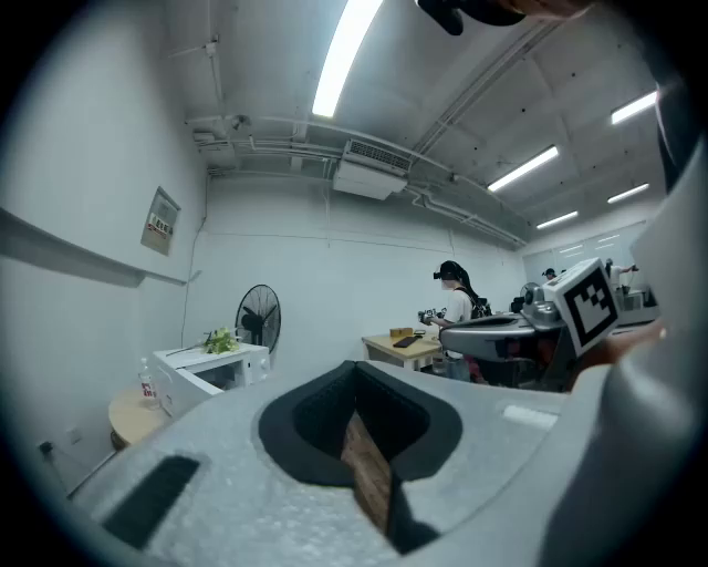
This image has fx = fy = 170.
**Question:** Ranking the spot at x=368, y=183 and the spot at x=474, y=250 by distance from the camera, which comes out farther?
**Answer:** the spot at x=474, y=250

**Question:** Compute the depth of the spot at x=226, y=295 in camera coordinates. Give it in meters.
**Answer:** About 1.74 m from the camera.

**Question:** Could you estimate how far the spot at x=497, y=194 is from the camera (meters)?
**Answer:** I'd say 2.44 m.

